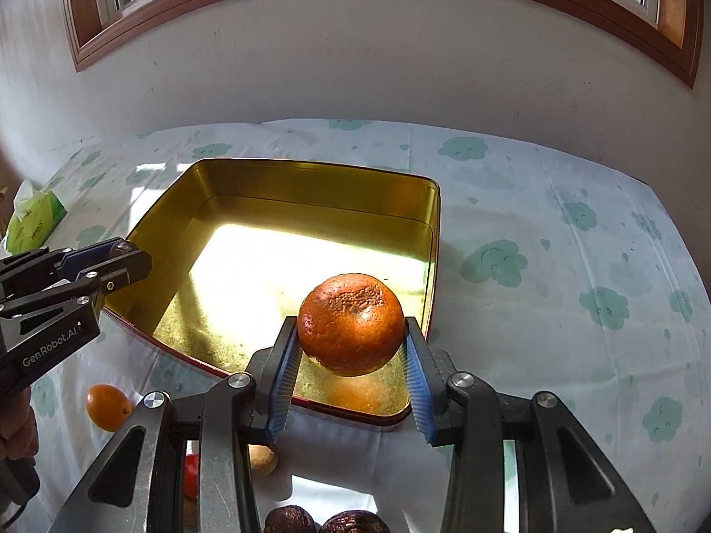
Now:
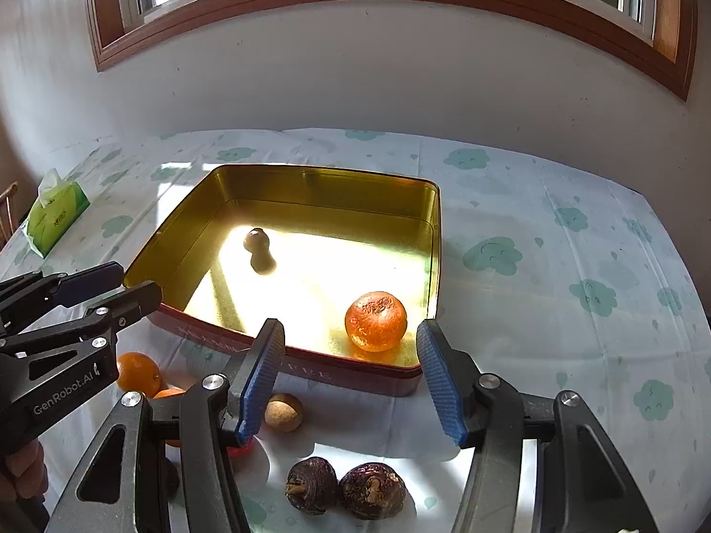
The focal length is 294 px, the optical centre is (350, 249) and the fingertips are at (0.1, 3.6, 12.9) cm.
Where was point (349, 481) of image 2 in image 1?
[329, 532]
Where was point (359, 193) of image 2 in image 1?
[351, 190]
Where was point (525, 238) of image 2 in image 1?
[530, 241]
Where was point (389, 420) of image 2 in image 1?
[375, 461]
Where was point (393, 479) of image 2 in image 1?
[377, 529]
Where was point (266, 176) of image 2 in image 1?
[249, 170]
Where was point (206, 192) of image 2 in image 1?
[185, 189]
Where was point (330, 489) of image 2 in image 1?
out of view
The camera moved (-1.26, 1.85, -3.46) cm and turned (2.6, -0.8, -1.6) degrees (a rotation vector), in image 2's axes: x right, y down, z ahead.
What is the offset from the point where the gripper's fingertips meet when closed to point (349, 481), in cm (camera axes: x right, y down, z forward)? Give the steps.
Match in image 1: (329, 532)
Lens distortion: too large to triangulate
Depth by eye ≈ 12.4 cm
Right of the camera ≈ 0.0 cm
Down from the camera ≈ 12.8 cm
Offset = (right, down, depth) - fingertips = (0.0, 12.8, 12.4) - (0.1, 3.6, 12.9) = (-0.1, 9.2, -0.5) cm
Would the fingertips close on that exact spot? no
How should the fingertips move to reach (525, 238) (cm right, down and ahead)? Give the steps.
Match in image 1: (530, 241)
Lens distortion: large, but it has little effect on this depth
With the camera's turn undone = (530, 241) rotated by (-2.6, 0.8, 1.6) degrees = (536, 259)
Shift in y = 259 - 238 = 21 px
Pixels from centre = 259 - 249 = 10 px
Depth = (focal length * move down - pixels from centre * move ahead) / shift = (294 * 1.85 - 10 * (-3.46)) / 21 = (543.9 - (-34.6)) / 21 = 578.5 / 21 = 27.5 cm
Right of the camera ≈ 18.8 cm
Down from the camera ≈ -1.1 cm
Offset = (right, down, depth) - fingertips = (18.8, -1.1, 27.5) - (0.1, 3.6, 12.9) = (18.7, -4.7, 14.6) cm
Would the fingertips close on that exact spot? no
